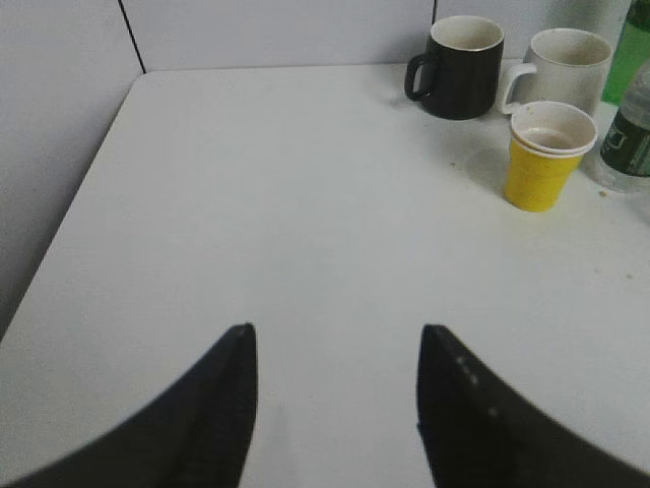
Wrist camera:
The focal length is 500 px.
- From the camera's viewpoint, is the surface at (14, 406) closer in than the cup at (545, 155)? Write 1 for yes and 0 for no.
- 1
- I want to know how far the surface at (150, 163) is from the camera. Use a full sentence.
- The surface at (150, 163) sits 55.2 centimetres from the camera.
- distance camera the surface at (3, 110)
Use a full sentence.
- From the viewpoint of this photo, the surface at (3, 110) is 46.5 centimetres away.
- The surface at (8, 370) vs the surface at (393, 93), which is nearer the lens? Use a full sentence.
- Looking at the surface at (8, 370) and the surface at (393, 93), what sits nearer the lens is the surface at (8, 370).
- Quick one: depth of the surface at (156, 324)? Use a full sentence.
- Seen from the camera, the surface at (156, 324) lies at a depth of 40.8 centimetres.
